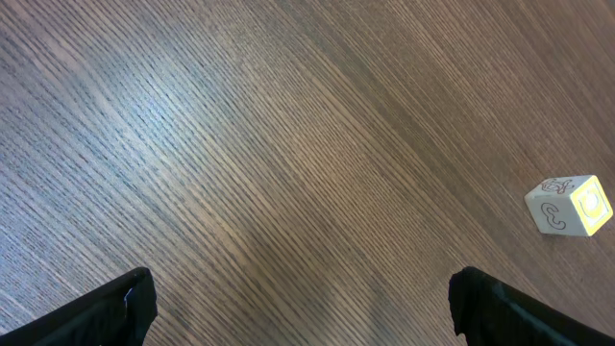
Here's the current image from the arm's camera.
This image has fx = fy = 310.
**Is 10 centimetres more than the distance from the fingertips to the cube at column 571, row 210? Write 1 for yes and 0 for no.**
0

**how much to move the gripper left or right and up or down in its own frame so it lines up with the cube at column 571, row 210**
right by 16.7 centimetres, down by 3.5 centimetres

